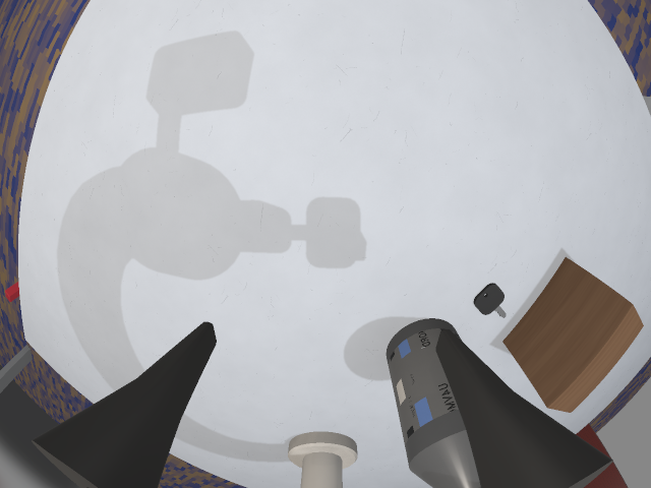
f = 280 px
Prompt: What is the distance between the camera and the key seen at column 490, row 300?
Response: Around 215mm.

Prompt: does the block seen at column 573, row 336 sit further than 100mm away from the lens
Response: Yes.

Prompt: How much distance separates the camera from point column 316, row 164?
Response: Around 183mm.

